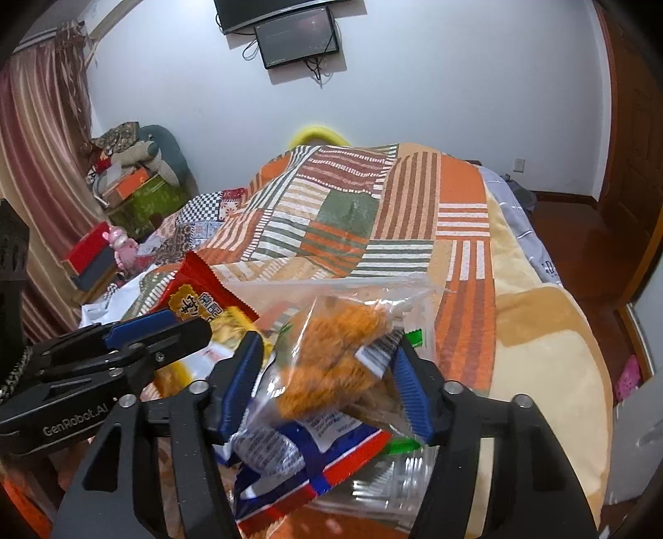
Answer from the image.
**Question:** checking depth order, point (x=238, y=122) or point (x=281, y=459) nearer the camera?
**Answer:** Point (x=281, y=459).

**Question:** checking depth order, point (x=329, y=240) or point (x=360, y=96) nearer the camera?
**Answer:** Point (x=329, y=240).

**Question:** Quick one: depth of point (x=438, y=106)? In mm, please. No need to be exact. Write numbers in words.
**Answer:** One thousand fifty-two millimetres.

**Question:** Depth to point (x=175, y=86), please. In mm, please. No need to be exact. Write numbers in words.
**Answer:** One thousand sixty-seven millimetres.

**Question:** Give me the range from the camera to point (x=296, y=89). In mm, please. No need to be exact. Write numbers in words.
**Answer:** One thousand one hundred millimetres.

